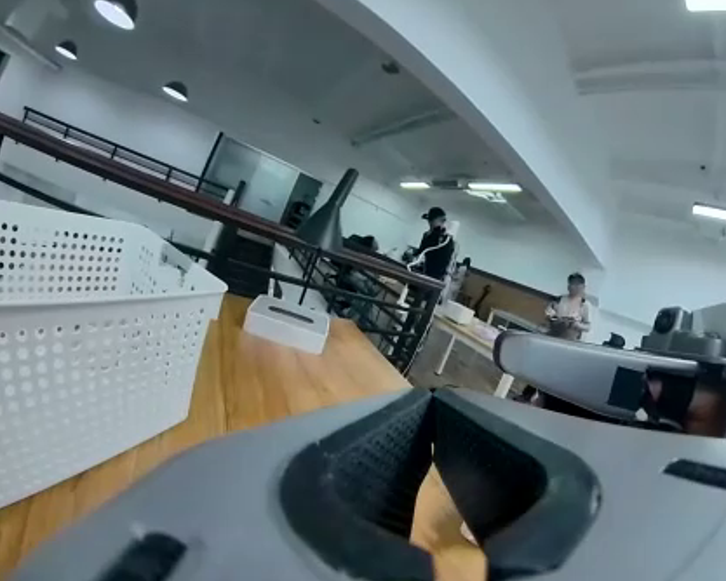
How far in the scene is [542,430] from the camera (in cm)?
6.4

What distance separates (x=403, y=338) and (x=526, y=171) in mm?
1692

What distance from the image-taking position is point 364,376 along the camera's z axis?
67.9cm

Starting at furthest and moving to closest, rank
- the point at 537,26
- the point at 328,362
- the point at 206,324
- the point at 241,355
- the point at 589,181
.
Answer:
1. the point at 589,181
2. the point at 537,26
3. the point at 328,362
4. the point at 241,355
5. the point at 206,324

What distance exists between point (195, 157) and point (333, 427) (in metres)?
6.793

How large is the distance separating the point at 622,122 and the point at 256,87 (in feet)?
19.511

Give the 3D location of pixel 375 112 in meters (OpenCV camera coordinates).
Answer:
(0.088, -3.073, 3.961)

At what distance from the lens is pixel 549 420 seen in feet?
0.226

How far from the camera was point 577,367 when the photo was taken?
98 mm

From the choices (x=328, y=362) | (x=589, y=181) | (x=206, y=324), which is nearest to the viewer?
(x=206, y=324)

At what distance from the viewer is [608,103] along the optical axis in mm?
1488

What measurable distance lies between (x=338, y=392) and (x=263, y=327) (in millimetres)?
255

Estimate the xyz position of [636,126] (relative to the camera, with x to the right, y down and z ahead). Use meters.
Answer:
(2.810, -1.730, 1.475)

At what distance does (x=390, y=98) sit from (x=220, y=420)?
172.34 inches

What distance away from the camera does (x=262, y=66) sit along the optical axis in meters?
3.572

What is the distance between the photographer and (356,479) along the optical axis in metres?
0.072

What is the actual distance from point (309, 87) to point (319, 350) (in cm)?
492.7

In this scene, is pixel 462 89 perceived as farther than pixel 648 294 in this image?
No

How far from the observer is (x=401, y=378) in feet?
2.412

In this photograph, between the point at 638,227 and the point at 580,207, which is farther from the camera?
the point at 638,227

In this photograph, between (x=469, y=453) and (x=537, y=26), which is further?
(x=537, y=26)

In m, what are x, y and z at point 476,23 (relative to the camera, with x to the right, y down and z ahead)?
(0.634, -1.744, 1.083)

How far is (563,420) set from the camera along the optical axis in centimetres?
6.6
